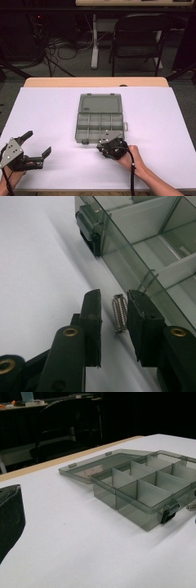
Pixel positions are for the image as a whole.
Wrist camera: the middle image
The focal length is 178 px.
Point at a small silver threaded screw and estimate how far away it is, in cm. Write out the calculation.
Position in the image: (120, 311)
Edge pixels: (119, 294), (119, 331)
Span in the image = 331 - 294 = 37 px
Real span ≈ 2.6 cm
Distance = focal length · real span / span in the image = 178 · 2.6 / 37 = 12.5 cm
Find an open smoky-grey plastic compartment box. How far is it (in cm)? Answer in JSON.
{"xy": [188, 260], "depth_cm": 10.2}
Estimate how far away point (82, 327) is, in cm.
7.3
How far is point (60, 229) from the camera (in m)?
0.154
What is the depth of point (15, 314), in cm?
11.6
